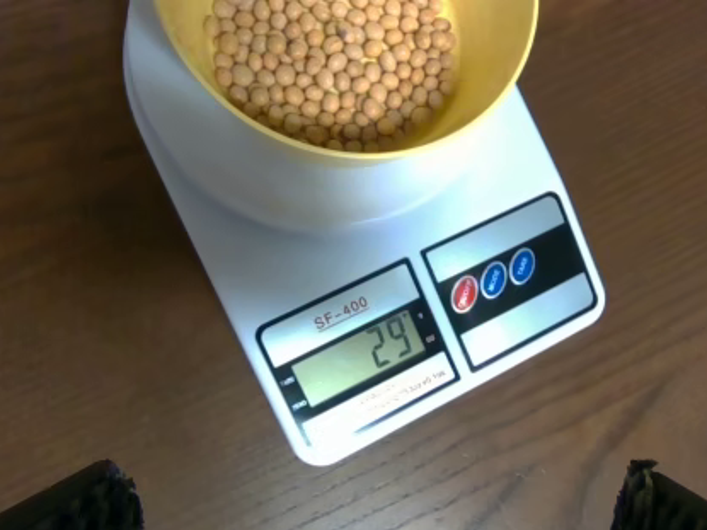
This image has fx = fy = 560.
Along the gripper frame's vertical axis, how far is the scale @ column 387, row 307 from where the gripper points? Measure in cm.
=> The gripper should go 2.7 cm down.
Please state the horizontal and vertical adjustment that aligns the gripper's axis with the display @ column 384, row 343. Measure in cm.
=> Move 0.1 cm right and 4.0 cm down.
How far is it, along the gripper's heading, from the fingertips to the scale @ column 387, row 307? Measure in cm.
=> About 13.1 cm.
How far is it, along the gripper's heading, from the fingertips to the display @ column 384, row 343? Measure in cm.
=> About 12.5 cm.
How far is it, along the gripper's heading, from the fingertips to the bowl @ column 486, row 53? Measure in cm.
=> About 14.6 cm.
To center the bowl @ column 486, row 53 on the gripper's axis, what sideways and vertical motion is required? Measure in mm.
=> It's 37 mm right and 67 mm up in the gripper's frame.
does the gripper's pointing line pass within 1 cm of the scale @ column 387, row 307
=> no
